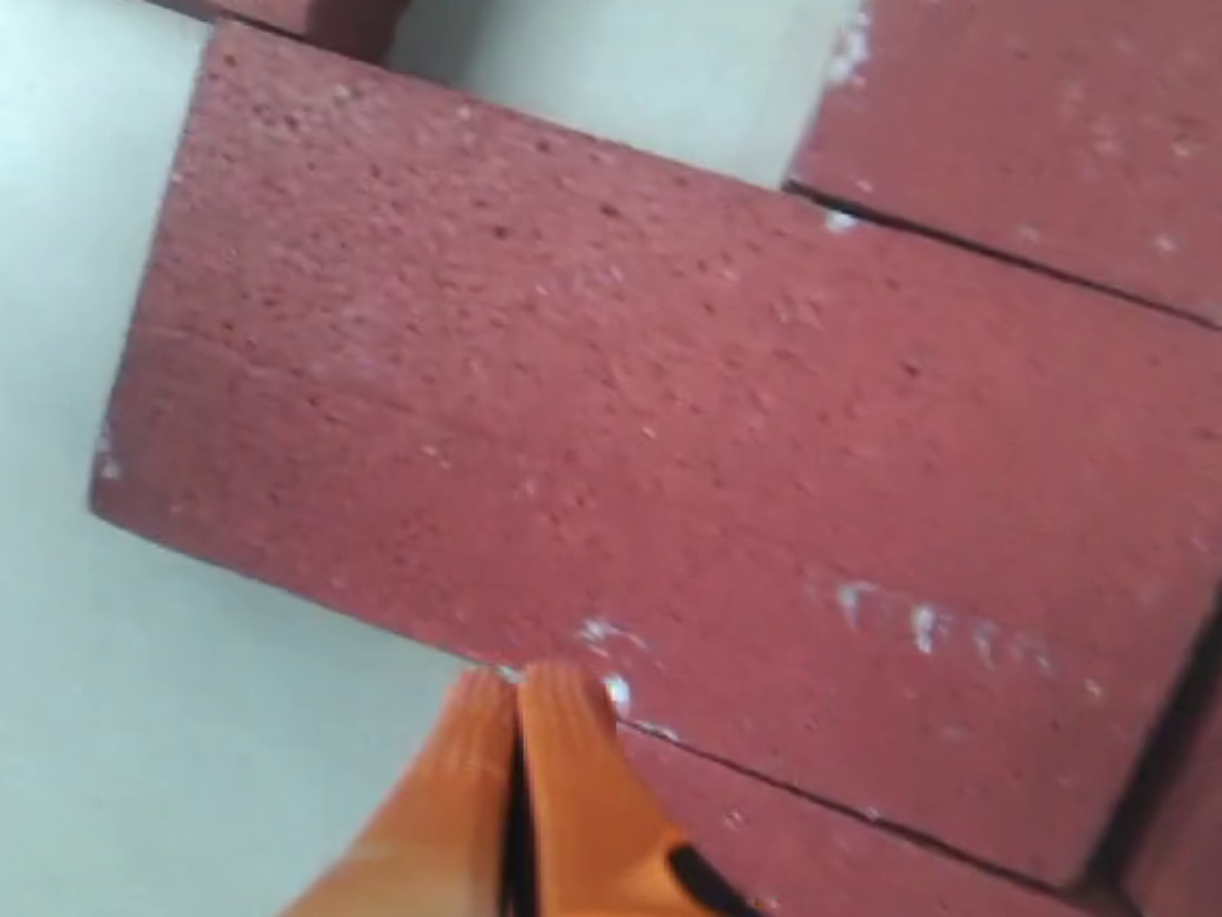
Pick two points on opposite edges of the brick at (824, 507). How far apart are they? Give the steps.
Real size ≈ 23.2 cm
Edges: (141, 291), (1197, 626)
Apparent size = √((1197 - 141)² + (626 - 291)²) = 1108 px
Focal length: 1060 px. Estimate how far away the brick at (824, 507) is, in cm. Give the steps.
Distance = focal length × real size / apparent size = 1060 × 23.2 / 1108 = 22.2 cm
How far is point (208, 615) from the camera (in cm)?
30.4
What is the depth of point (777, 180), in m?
0.260
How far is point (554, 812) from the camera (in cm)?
8.6
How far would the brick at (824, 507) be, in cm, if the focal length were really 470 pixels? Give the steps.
Distance = focal length × real size / apparent size = 470 × 23.2 / 1108 = 9.8 cm
